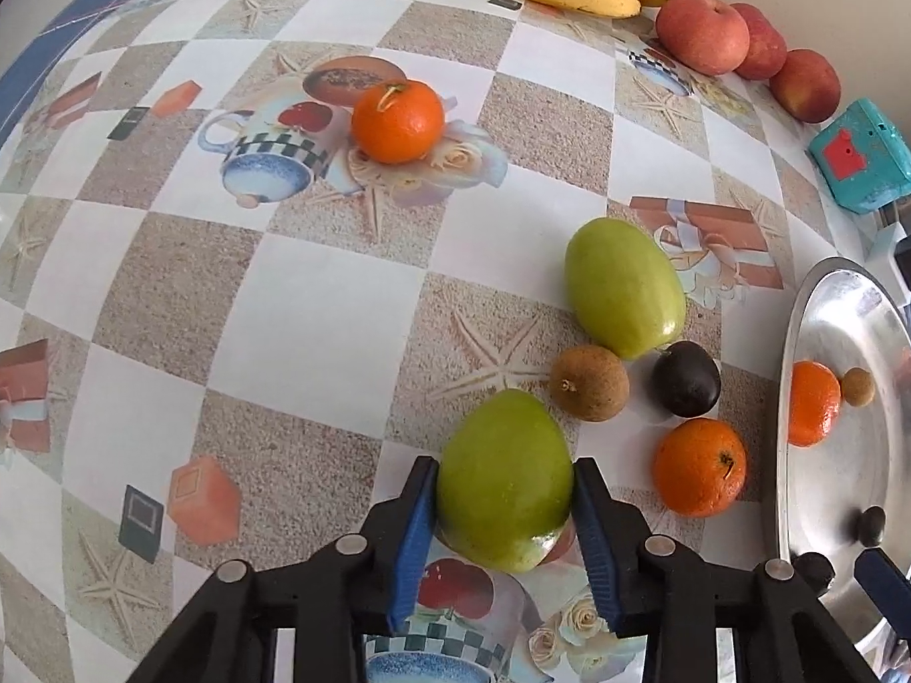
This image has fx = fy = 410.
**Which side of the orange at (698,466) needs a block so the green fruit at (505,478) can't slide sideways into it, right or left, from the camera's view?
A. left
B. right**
A. left

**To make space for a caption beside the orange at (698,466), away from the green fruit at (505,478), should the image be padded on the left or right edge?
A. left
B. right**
B. right

